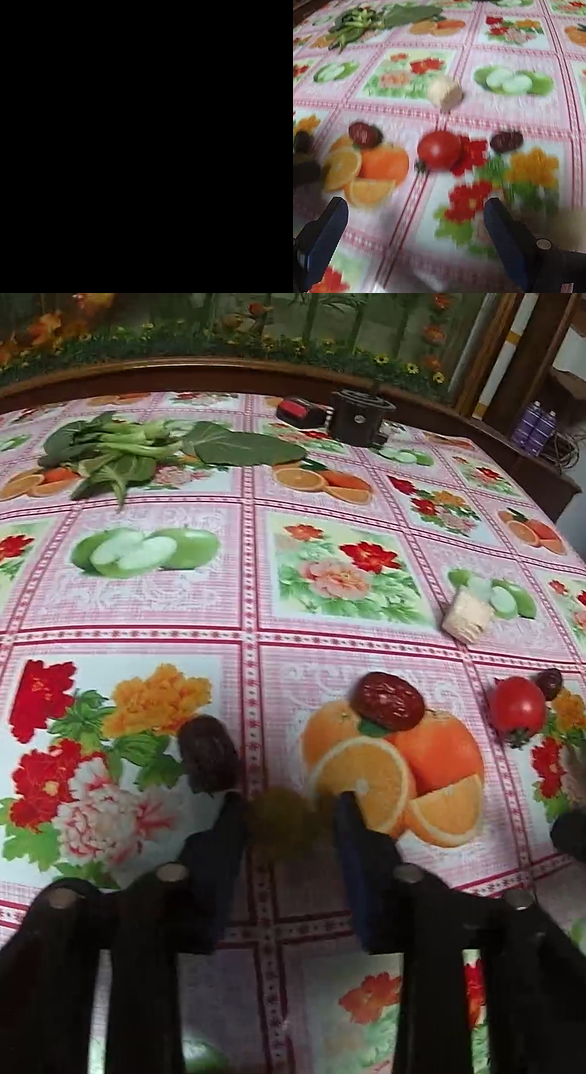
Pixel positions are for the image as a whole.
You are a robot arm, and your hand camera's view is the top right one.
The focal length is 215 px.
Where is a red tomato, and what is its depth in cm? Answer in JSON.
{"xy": [440, 150], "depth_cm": 14.6}
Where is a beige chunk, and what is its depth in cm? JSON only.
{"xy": [445, 94], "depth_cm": 17.6}
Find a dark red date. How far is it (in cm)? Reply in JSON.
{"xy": [506, 141], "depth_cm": 14.8}
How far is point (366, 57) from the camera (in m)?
0.287
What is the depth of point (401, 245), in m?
0.138
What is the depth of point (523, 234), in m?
0.077
